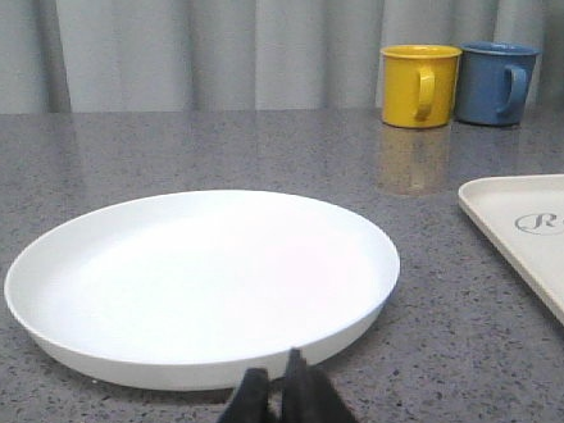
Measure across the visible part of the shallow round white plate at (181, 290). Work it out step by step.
Real span ≈ 16.6 cm
Edges: (7, 298), (395, 281)
Span in the image = √((395 − 7)² + (298 − 281)²) = 388 px
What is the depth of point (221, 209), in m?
0.389
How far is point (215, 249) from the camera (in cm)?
35.9
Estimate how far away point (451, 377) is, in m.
0.248
